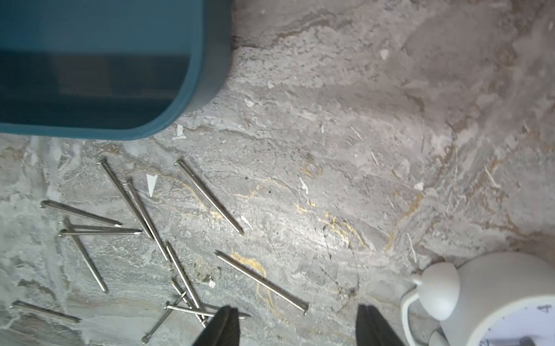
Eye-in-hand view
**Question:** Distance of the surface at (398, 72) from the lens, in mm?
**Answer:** The depth is 165 millimetres.

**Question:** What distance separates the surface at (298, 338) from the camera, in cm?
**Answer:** Approximately 23.3 centimetres.

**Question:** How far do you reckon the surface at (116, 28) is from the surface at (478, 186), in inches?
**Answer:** 10.7 inches or so.

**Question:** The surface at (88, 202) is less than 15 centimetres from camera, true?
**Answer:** nope

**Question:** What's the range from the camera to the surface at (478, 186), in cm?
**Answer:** I'd estimate 16.8 centimetres.

